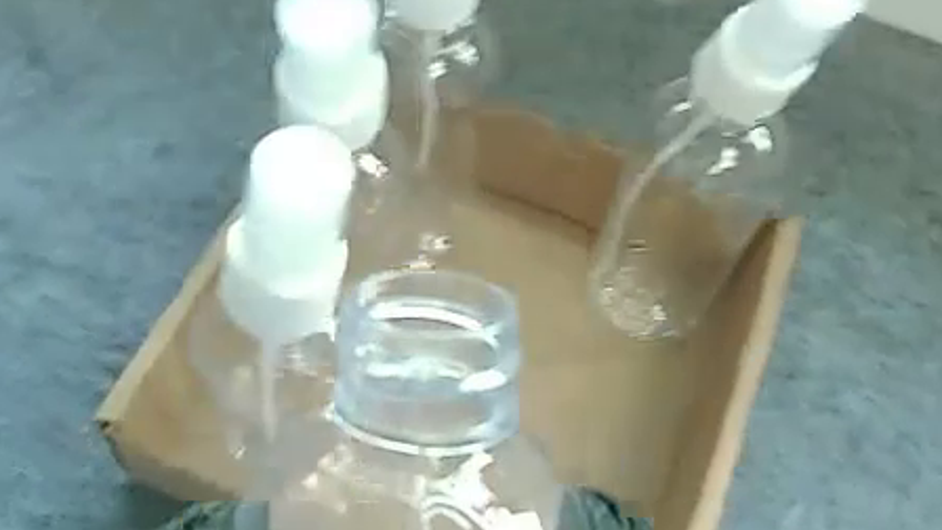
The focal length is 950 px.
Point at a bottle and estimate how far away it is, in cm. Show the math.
Position in the image: (692, 205)
Endpoints: (656, 105), (784, 165)
Apparent size = sqrt((784 - 656)**2 + (165 - 105)**2) = 141 px
Physical size ~ 3.7 cm
Depth = focal length * physical size / apparent size = 950 * 3.7 / 141 = 24.9 cm
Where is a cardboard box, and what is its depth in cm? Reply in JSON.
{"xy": [640, 421], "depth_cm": 29.6}
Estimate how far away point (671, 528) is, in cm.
25.3
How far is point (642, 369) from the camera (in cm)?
30.5
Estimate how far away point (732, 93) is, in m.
0.218
